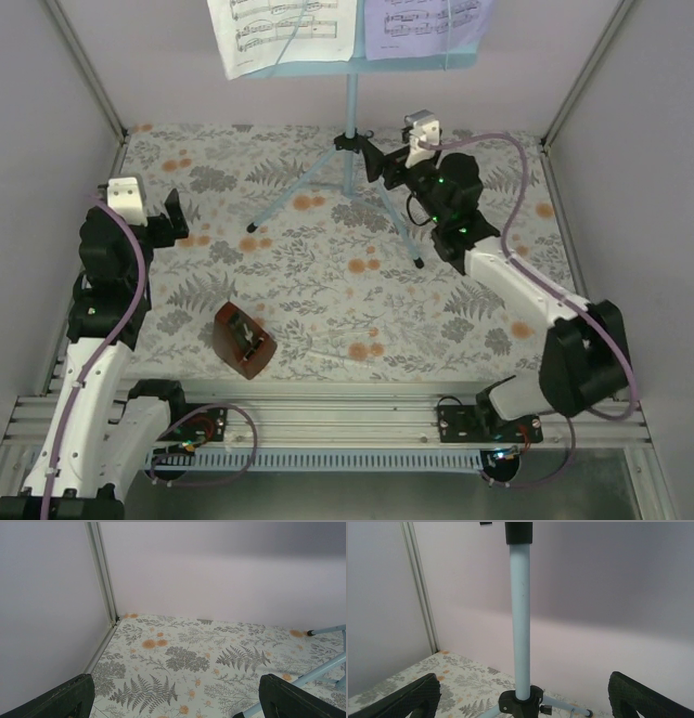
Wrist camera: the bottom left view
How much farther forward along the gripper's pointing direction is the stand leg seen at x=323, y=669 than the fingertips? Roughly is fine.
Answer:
17cm
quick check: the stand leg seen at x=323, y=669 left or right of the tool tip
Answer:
Right
